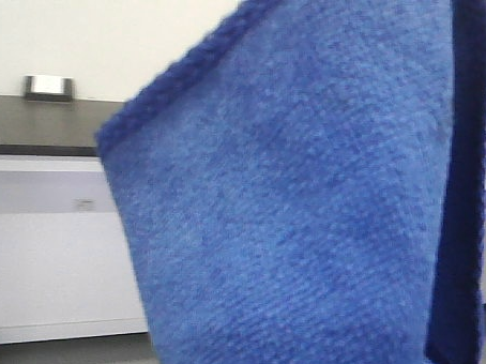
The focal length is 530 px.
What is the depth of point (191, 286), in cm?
8.5
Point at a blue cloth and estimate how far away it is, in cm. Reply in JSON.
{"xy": [310, 245], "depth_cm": 7.9}
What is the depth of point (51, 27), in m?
1.739
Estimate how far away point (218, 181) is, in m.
0.088
